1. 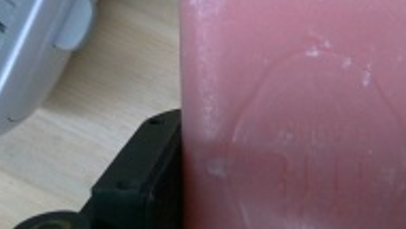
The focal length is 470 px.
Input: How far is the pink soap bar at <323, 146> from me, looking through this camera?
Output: About 8 centimetres
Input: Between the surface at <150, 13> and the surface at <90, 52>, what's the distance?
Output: About 3 centimetres
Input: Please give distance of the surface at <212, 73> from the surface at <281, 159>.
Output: About 2 centimetres
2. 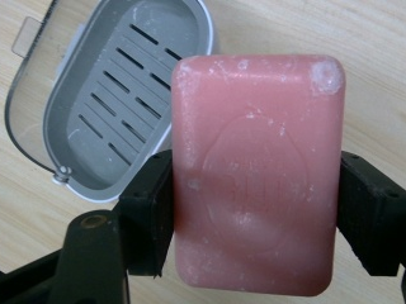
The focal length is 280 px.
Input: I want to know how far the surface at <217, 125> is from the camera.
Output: About 8 centimetres
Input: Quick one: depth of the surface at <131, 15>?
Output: About 17 centimetres
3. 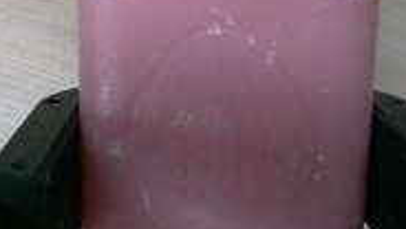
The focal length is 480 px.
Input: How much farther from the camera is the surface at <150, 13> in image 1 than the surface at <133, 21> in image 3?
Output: 12 centimetres
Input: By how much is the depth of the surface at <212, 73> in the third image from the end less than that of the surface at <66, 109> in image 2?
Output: 10 centimetres
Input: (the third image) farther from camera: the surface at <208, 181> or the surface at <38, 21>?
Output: The surface at <38, 21>
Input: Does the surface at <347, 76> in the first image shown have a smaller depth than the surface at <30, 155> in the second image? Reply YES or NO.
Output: YES
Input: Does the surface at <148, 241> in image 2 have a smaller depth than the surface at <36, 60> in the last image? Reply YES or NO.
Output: YES
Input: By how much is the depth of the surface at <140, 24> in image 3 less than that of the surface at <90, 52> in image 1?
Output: 13 centimetres
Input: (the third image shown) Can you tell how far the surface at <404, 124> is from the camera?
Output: About 8 centimetres
